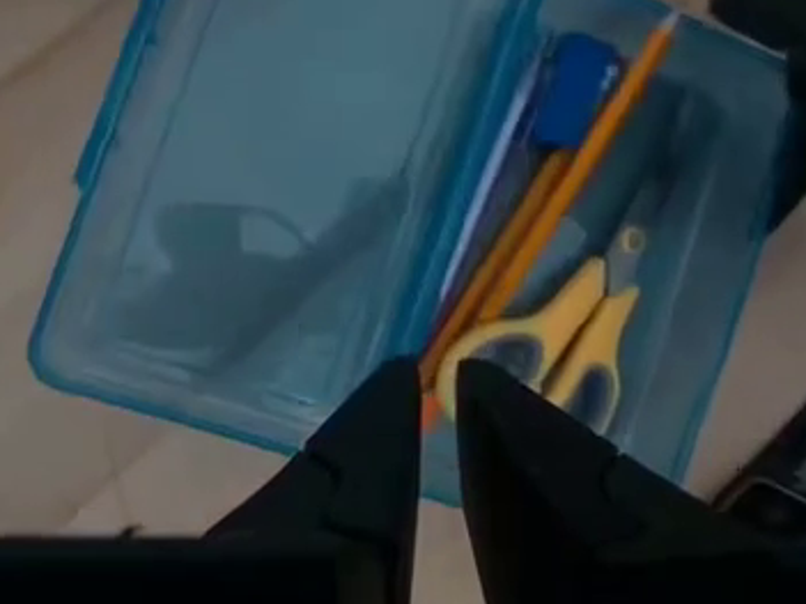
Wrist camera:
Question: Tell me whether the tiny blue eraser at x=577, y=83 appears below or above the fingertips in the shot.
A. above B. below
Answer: A

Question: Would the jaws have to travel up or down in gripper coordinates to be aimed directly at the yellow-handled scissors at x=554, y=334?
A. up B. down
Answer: B

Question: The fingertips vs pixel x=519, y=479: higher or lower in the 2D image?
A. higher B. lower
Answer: A

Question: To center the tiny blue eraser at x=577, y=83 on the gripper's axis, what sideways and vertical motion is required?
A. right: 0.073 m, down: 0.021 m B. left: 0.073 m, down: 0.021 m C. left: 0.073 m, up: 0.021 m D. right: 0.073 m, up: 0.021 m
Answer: D

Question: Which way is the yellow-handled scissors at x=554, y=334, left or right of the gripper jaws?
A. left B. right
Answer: B

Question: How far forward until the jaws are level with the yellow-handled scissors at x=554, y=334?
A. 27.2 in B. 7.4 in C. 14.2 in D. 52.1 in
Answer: B

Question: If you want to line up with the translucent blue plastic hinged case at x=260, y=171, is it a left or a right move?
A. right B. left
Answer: B

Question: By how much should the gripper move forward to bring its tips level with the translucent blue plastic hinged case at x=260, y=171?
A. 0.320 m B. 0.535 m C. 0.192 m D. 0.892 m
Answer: C

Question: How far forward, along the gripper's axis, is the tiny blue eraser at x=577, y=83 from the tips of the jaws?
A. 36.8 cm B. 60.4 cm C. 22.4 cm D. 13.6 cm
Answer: C

